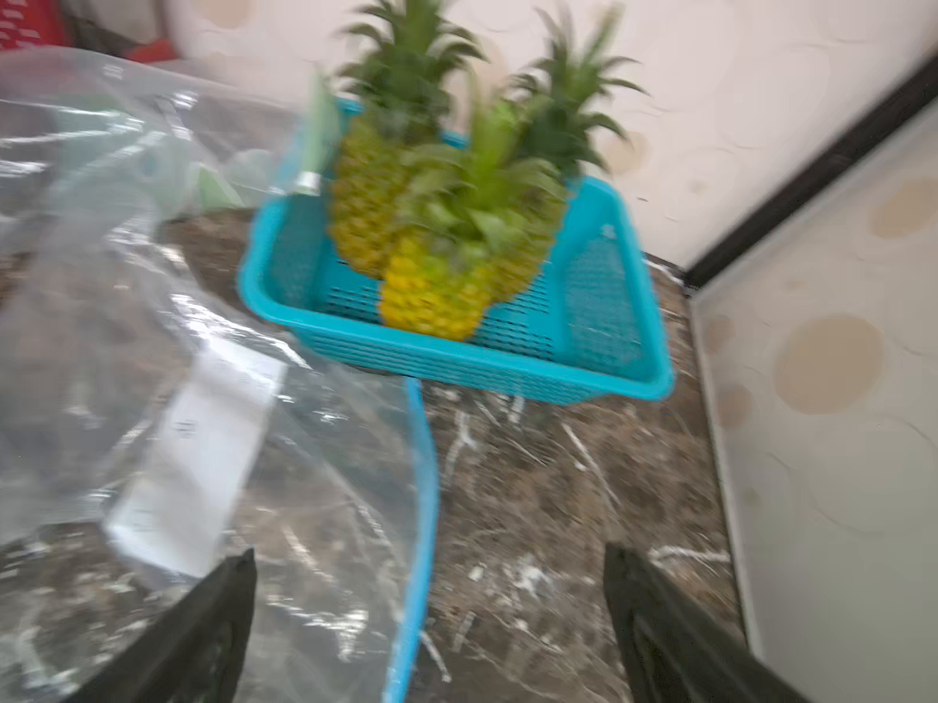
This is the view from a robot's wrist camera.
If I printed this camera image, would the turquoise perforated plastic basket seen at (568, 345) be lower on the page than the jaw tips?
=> no
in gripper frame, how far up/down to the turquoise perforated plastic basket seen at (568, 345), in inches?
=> down 4.3
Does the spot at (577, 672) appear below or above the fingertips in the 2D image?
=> below
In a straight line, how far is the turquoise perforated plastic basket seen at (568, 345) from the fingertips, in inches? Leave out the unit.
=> 15.5
